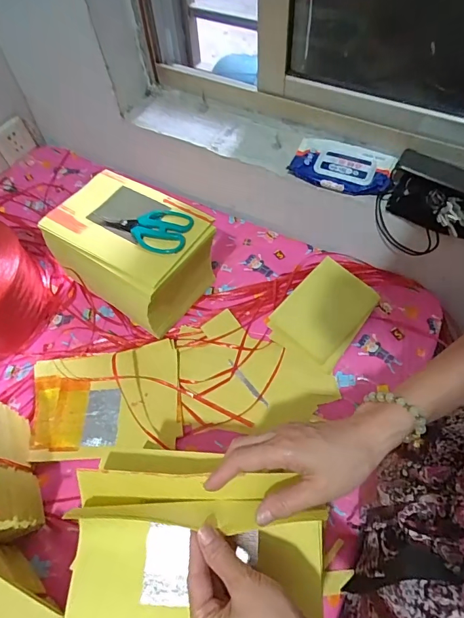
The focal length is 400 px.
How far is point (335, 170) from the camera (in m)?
0.679
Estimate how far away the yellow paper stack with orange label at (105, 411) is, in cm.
63.5
